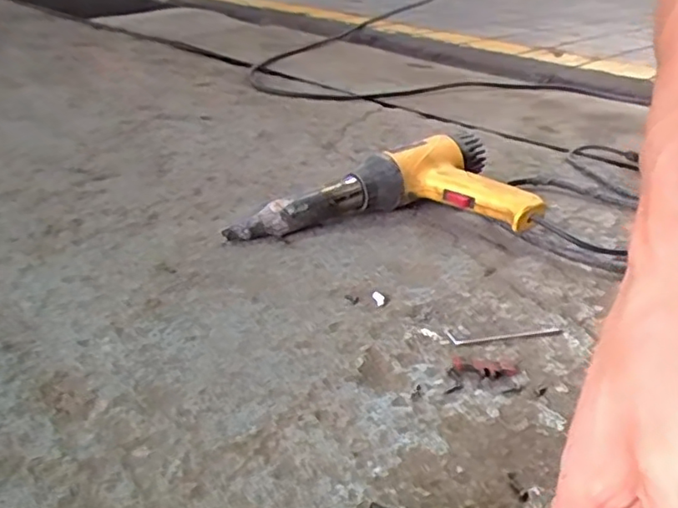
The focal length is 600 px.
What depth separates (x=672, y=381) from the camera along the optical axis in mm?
174

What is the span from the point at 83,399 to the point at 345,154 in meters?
0.52

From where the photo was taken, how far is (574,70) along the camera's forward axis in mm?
1334

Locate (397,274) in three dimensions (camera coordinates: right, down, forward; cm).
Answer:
(5.0, 1.7, 50.8)

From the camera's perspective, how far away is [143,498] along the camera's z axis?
290mm

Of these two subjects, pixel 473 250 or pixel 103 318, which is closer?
pixel 103 318

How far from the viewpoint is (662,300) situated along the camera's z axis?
0.19 metres

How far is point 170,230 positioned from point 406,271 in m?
0.22

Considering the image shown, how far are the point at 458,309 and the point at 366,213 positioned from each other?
0.584 ft

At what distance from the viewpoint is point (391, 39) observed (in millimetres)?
1629

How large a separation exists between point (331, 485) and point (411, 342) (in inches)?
5.54

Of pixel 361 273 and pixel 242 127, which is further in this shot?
pixel 242 127

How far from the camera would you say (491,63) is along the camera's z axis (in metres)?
1.44

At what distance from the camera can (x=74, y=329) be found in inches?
16.25

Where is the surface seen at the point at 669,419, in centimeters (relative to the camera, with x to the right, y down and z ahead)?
(9.2, 4.6, 16.9)

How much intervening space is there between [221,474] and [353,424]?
0.262 feet

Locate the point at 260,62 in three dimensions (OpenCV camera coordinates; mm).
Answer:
(-175, -429, 1349)

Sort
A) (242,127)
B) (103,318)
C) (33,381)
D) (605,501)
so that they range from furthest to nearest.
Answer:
(242,127) > (103,318) > (33,381) > (605,501)

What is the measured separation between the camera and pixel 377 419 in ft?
1.15

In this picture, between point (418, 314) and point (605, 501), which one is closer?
point (605, 501)

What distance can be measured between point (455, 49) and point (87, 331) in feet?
4.33

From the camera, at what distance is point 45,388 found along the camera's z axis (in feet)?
1.17

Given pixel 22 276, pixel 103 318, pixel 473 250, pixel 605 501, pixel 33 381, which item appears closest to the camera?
pixel 605 501
